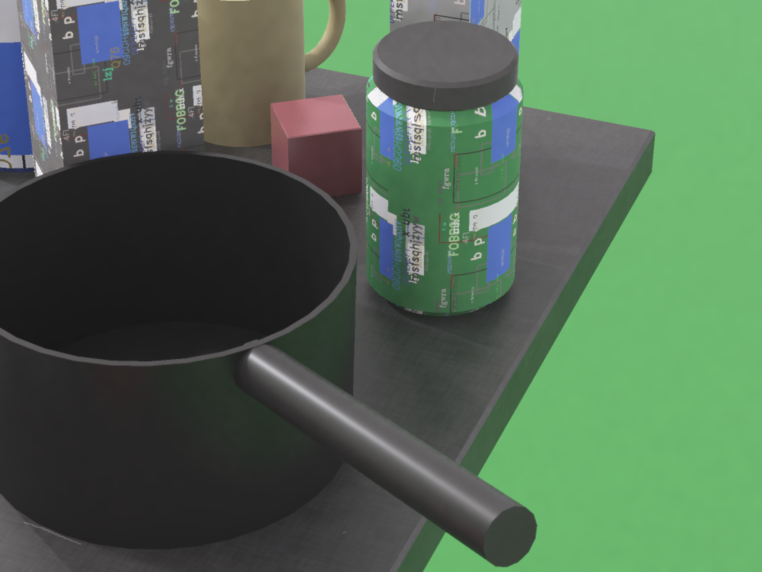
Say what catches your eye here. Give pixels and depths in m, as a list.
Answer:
- jar [443,167]: 0.911 m
- block [318,143]: 1.038 m

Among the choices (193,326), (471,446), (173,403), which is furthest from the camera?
(193,326)

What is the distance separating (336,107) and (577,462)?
3.805 ft

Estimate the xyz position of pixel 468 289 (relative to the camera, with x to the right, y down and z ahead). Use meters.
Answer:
(0.042, 0.002, 0.951)

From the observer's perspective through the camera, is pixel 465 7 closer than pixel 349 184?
Yes

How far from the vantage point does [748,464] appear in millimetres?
2155

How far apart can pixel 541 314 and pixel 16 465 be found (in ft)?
0.912

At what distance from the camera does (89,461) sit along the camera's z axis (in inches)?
31.34

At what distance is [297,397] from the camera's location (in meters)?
0.741

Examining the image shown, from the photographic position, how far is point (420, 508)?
676 mm

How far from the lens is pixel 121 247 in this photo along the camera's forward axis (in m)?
0.925

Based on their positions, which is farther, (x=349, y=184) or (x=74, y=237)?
(x=349, y=184)

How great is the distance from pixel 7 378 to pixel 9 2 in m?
0.292

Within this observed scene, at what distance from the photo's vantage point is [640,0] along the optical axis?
3.147 metres

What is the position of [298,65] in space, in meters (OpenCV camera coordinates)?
(-0.046, -0.122, 1.099)

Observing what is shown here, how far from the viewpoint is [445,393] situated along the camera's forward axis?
91.1 centimetres

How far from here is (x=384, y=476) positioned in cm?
69.2

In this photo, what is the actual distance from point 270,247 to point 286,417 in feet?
0.591
